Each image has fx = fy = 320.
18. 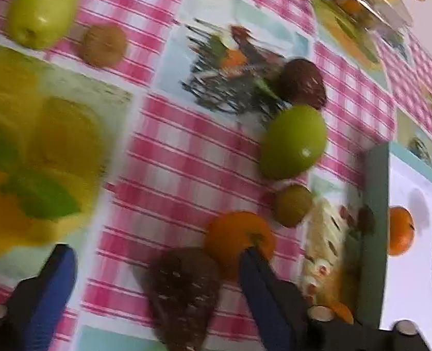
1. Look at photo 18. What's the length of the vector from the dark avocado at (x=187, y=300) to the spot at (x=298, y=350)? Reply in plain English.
About 0.068 m apart.
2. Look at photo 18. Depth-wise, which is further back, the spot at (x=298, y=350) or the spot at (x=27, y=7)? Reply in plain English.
That's the spot at (x=27, y=7).
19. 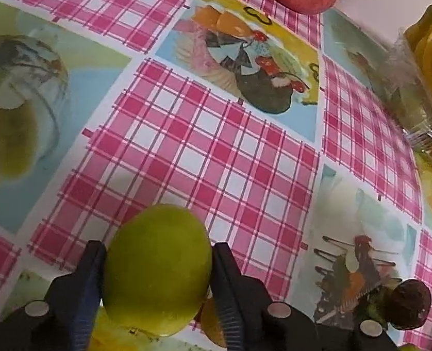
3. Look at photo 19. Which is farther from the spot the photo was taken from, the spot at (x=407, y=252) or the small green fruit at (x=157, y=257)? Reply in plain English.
The farther one is the spot at (x=407, y=252).
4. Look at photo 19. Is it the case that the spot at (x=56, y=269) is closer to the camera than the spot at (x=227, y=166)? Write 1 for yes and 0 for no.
1
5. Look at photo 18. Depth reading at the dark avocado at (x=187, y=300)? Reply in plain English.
I'd estimate 0.126 m.
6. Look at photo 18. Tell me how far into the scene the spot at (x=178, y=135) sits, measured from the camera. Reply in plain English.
Roughly 0.173 m.
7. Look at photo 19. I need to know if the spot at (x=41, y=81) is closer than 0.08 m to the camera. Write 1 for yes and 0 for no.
0
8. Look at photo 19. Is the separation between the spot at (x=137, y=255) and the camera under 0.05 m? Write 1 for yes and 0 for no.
0
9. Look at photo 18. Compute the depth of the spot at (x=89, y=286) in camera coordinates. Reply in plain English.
That's 0.129 m.
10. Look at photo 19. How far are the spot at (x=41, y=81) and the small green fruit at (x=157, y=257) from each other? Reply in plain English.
They're about 0.108 m apart.
